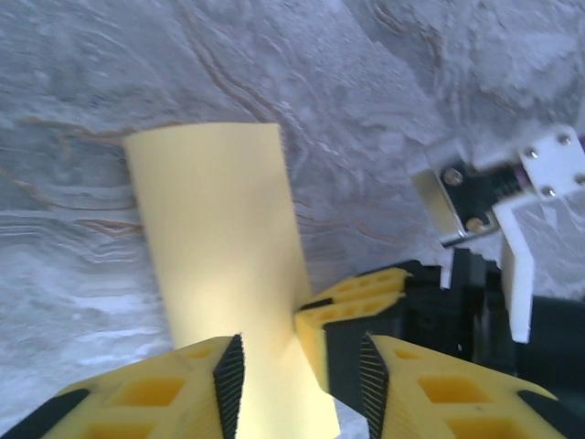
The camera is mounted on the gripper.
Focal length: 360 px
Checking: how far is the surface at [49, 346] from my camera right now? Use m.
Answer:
That's 0.142 m.
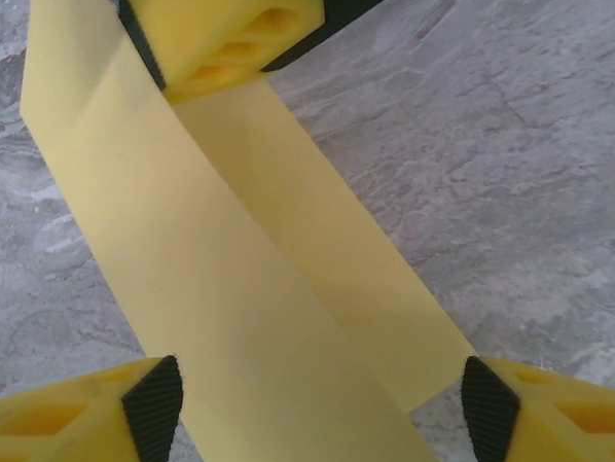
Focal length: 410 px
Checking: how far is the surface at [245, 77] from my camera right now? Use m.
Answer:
That's 0.098 m.
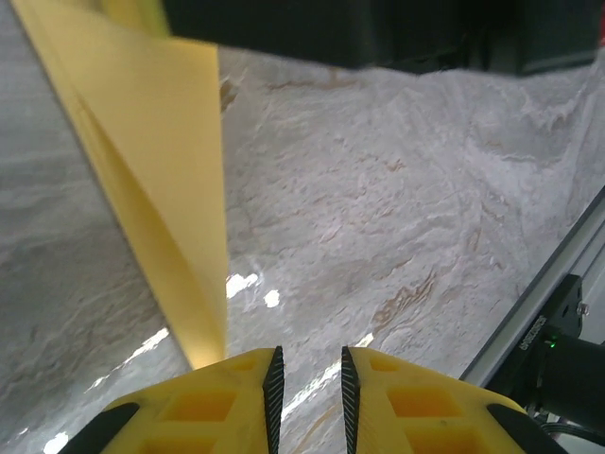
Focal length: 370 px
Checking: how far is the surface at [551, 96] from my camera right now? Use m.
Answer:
That's 0.278 m.
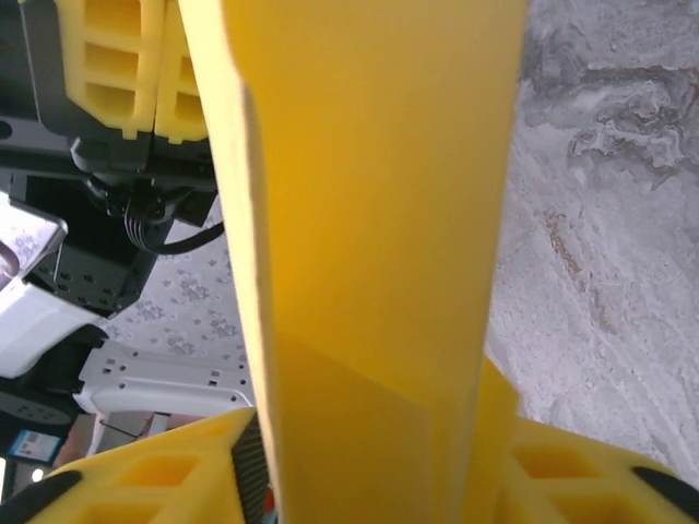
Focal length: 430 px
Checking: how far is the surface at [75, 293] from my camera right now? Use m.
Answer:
That's 0.256 m.
